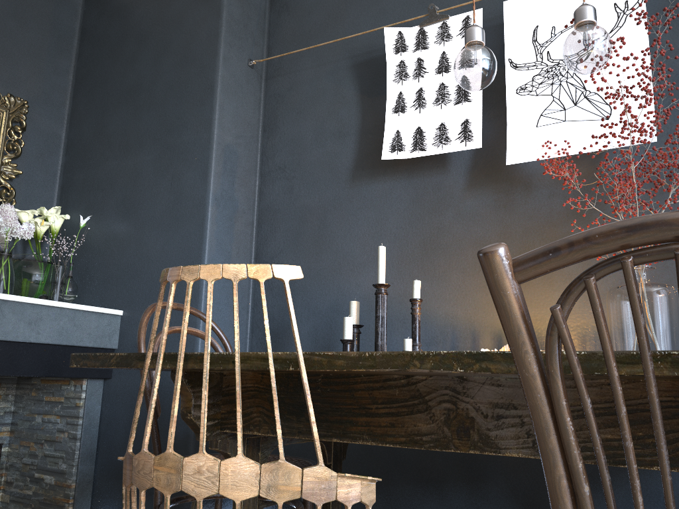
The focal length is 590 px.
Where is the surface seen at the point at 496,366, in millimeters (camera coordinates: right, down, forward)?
(208, 135, 775)

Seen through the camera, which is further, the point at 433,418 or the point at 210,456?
the point at 433,418

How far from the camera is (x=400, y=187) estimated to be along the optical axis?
2352mm

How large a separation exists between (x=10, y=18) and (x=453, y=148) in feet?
7.72

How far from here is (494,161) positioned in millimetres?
2165

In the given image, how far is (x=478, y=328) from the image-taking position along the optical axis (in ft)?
6.82

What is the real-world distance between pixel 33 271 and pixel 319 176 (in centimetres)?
134

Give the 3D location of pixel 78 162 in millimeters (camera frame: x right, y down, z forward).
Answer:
(-1349, -523, 3040)

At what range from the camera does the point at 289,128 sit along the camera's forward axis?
2724mm

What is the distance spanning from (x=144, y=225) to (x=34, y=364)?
2.45 feet

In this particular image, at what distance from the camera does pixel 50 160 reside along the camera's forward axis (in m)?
3.07

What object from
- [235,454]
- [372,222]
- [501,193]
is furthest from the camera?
[372,222]

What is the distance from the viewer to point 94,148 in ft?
9.81

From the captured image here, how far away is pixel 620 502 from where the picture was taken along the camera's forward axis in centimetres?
175

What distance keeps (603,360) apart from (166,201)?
7.35ft

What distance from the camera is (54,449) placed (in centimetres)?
254

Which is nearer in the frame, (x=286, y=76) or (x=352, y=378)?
(x=352, y=378)

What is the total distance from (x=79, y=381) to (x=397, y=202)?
1.56 m

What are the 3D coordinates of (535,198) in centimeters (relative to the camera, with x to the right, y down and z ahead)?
(69, -23, 206)

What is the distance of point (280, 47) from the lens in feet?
9.35

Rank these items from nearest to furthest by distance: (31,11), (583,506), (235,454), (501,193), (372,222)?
(583,506) → (235,454) → (501,193) → (372,222) → (31,11)

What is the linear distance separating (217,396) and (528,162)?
1.39m

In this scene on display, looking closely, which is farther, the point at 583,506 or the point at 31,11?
the point at 31,11
